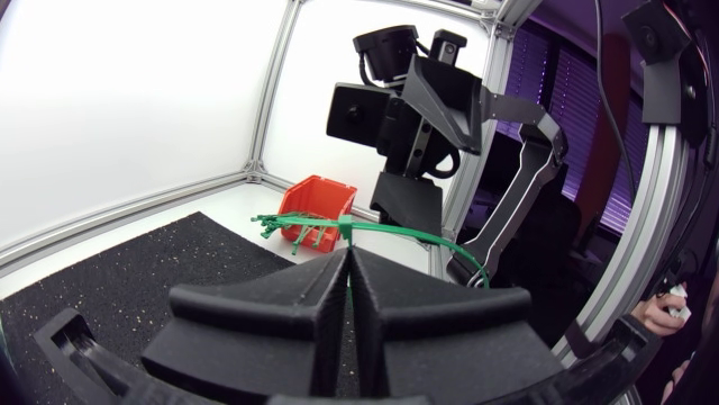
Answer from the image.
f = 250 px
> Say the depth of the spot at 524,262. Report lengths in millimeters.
From the viewpoint of this photo, the spot at 524,262 is 1026 mm away.
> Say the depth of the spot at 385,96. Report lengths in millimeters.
From the viewpoint of this photo, the spot at 385,96 is 189 mm away.
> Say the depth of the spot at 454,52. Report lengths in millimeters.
From the viewpoint of this photo, the spot at 454,52 is 146 mm away.
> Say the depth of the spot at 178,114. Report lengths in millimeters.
From the viewpoint of this photo, the spot at 178,114 is 544 mm away.
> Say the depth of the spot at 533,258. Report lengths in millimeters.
From the viewpoint of this photo, the spot at 533,258 is 1011 mm away.
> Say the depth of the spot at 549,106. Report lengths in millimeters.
From the viewpoint of this photo, the spot at 549,106 is 1818 mm away.
